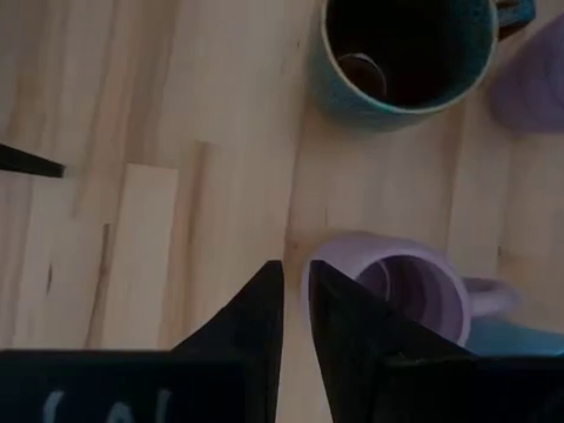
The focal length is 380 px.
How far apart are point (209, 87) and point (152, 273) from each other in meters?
0.158

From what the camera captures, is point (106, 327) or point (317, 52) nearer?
point (317, 52)

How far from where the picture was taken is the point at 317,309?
0.093m

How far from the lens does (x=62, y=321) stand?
11.54 inches

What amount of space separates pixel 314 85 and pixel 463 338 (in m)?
0.189

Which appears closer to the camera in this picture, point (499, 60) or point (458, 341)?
point (458, 341)

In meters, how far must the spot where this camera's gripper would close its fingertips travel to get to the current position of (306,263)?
0.205

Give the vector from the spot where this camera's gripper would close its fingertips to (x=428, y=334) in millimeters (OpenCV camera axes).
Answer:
(19, 1, -44)

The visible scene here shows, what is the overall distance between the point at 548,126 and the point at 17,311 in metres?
0.432

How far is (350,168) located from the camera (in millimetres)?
321

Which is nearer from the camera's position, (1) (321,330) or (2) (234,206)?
(1) (321,330)

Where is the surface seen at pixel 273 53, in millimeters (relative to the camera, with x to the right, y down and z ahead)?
(-8, -131, 316)

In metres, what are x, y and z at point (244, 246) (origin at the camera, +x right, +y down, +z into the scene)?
(-0.031, 0.028, 0.310)

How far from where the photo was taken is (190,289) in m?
0.305

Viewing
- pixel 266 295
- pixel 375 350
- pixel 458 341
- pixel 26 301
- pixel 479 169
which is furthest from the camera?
pixel 479 169

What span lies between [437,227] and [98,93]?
0.990ft

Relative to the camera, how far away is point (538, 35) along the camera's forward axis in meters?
0.273

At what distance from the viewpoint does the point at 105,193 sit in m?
0.299

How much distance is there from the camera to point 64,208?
11.63 inches

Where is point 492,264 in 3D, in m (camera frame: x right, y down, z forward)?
(0.181, 0.046, 0.333)

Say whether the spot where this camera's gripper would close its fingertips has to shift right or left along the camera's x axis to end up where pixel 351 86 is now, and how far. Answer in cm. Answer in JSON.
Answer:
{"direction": "right", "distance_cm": 3.2}

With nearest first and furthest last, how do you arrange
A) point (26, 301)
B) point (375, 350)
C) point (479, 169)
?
point (375, 350) < point (26, 301) < point (479, 169)

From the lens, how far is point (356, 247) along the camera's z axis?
0.245m

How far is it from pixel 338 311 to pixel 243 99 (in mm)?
265

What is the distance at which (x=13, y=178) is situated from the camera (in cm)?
29.2

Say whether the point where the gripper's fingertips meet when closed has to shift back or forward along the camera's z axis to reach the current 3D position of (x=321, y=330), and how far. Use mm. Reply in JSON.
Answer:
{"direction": "back", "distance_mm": 18}

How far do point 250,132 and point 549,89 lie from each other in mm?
212
